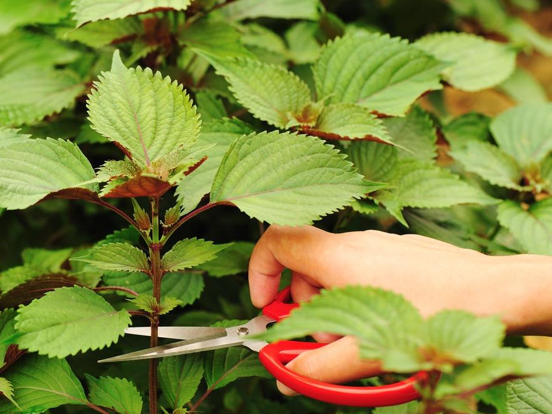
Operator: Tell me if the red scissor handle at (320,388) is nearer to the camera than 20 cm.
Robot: no
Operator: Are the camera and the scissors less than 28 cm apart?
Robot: no
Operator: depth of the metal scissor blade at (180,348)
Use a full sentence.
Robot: From where the picture was taken, the metal scissor blade at (180,348) is about 58.7 cm away.
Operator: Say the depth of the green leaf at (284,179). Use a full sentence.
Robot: Seen from the camera, the green leaf at (284,179) lies at a depth of 56.9 cm.
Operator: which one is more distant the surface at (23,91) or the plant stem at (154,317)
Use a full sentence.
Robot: Depth comparison of the surface at (23,91) and the plant stem at (154,317): the farther is the surface at (23,91).
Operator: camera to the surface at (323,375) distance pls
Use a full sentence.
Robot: Looking through the camera, the surface at (323,375) is about 53.7 cm away.
